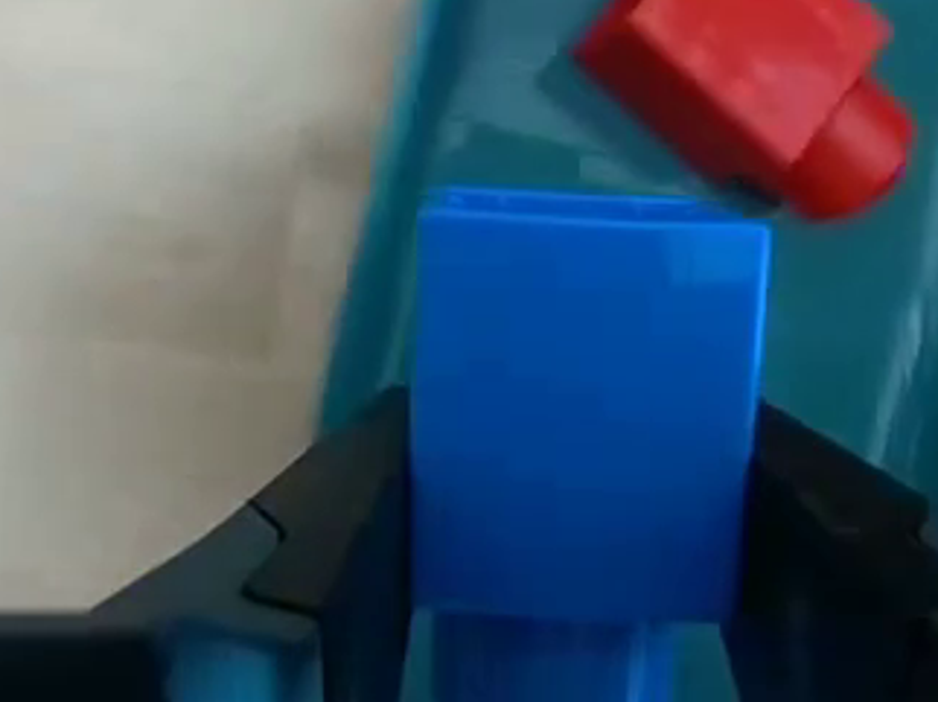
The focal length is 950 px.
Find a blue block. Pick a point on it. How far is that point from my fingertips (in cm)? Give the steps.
Where the fingertips would meet: pixel (559, 417), depth ≈ 10.9 cm
Blue block: pixel (589, 292), depth ≈ 8.1 cm
Forward = object depth − fingertip depth = 8.1 − 10.9 = -2.8 cm
Right of the fingertips ≈ 0.0 cm
Down from the fingertips ≈ -1.5 cm
Straight-line distance = √(forward² + right² + down²) = √((-2.8)² + 0.0² + (-1.5)²) = 3.2 cm
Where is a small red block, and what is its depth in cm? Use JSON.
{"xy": [732, 48], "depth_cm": 15.3}
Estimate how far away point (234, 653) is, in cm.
4.7
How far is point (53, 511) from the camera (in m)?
0.164
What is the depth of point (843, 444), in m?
0.193
